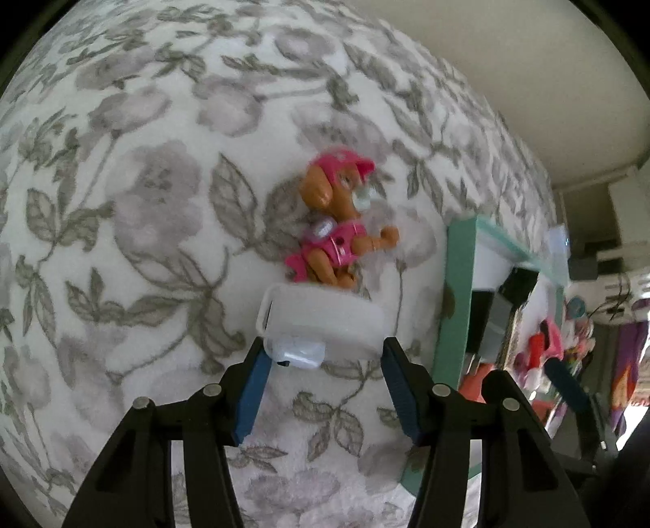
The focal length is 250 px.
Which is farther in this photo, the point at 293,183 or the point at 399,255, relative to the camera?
the point at 399,255

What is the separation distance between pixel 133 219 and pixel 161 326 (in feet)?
0.20

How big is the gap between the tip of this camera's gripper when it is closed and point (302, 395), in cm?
3.5

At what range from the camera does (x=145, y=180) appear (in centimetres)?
10.7

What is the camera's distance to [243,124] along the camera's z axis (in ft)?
0.43

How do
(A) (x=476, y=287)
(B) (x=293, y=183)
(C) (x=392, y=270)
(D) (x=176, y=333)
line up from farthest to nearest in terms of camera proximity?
1. (A) (x=476, y=287)
2. (C) (x=392, y=270)
3. (B) (x=293, y=183)
4. (D) (x=176, y=333)

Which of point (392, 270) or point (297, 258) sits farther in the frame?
point (392, 270)

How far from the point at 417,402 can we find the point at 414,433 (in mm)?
11

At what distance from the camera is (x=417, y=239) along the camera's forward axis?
0.17 m

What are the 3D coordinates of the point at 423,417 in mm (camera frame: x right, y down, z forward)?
(32, 45, 68)

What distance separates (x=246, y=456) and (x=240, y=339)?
2.94 inches

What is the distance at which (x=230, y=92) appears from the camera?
4.98 inches

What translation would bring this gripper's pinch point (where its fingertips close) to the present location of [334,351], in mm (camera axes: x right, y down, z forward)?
(5, -2, -21)

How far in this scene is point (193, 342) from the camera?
0.11 meters

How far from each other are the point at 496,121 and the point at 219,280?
17.47 inches

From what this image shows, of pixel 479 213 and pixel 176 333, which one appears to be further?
pixel 479 213

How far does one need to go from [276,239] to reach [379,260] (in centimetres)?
6.7

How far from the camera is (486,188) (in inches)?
8.66

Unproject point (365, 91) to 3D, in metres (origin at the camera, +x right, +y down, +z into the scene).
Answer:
(0.035, -0.161, 0.167)

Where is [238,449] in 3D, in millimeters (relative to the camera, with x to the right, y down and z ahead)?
(-50, 99, 115)

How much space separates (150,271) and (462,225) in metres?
0.21

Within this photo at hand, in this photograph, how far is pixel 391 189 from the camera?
166 millimetres

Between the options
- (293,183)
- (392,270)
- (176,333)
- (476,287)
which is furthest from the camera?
(476,287)

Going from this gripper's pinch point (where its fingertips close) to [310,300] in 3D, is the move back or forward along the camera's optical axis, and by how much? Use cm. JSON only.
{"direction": "back", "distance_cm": 3.0}

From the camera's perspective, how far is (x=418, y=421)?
6.7cm

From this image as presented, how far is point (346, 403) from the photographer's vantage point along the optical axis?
143 mm

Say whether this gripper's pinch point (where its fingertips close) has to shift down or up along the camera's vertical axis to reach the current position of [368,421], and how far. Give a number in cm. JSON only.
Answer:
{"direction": "down", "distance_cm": 6.1}
